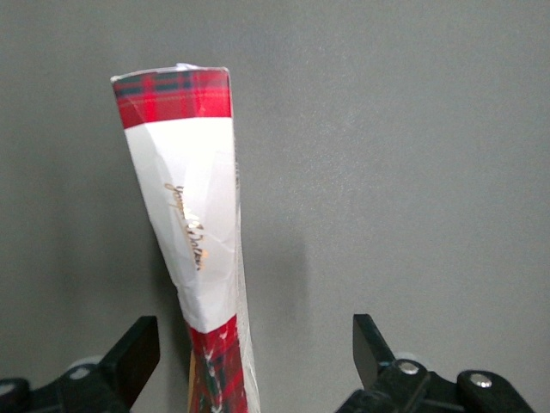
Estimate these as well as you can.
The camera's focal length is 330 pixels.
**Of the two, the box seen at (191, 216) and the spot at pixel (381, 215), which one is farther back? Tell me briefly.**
The spot at pixel (381, 215) is deeper.

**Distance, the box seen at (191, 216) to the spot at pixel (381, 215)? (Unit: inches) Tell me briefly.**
Estimated: 6.3 inches.

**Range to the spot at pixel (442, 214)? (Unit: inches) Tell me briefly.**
That's 9.5 inches.

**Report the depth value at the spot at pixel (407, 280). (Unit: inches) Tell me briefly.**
Close to 9.6 inches.

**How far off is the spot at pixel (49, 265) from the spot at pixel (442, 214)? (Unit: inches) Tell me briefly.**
About 10.7 inches apart.

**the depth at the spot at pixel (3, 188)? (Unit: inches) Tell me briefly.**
It's roughly 8.2 inches from the lens.

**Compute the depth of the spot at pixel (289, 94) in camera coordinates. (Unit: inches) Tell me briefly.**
About 8.7 inches from the camera.

